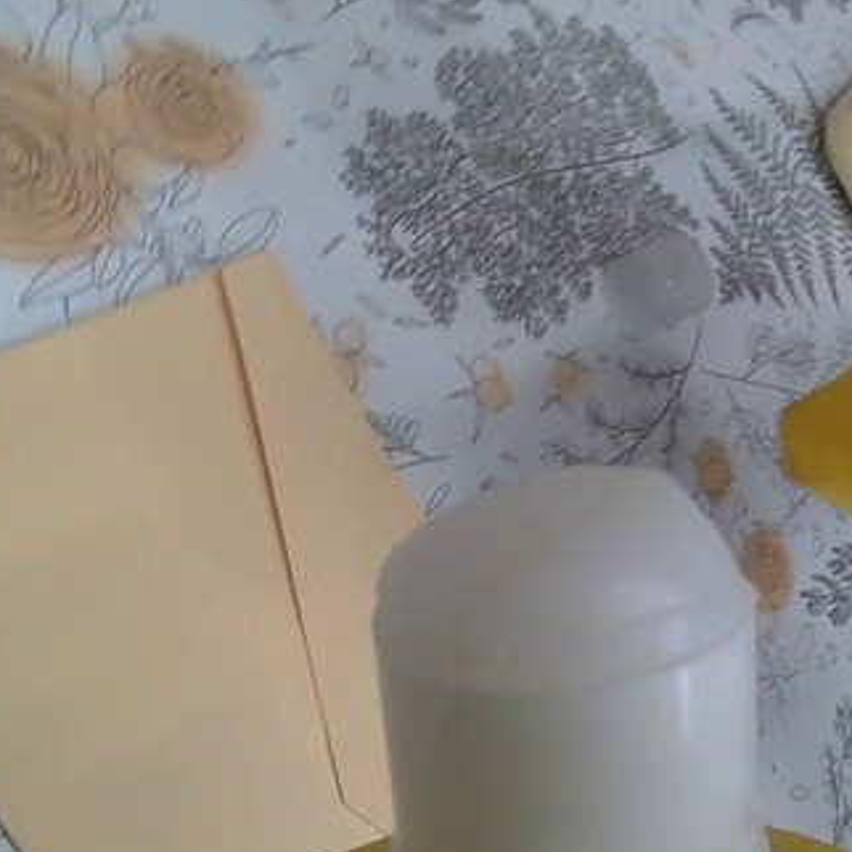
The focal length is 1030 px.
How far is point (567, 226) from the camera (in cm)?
31.2
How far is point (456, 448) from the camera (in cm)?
26.3
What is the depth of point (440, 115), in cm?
28.4
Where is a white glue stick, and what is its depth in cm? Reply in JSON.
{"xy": [562, 747], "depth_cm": 5.3}
